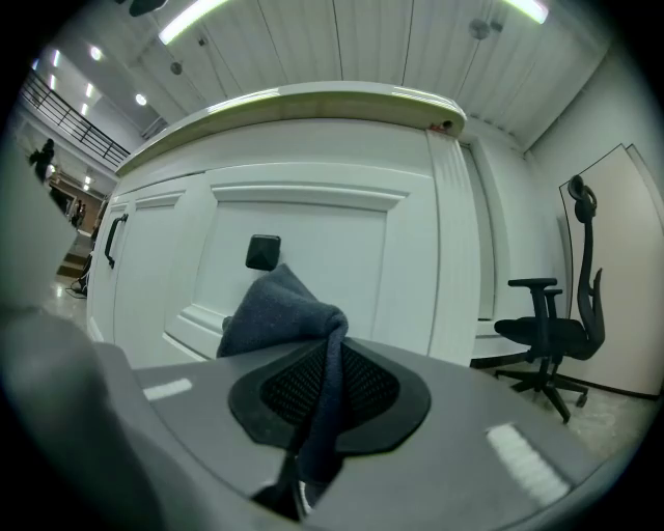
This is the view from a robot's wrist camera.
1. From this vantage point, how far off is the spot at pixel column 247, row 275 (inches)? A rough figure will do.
5 in
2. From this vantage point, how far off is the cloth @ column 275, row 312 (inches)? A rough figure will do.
4 in
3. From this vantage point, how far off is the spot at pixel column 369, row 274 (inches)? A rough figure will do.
5 in
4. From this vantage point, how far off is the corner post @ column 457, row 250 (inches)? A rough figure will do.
5 in
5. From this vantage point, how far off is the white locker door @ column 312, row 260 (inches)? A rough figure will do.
5 in
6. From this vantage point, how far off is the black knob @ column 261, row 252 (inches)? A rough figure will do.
5 in
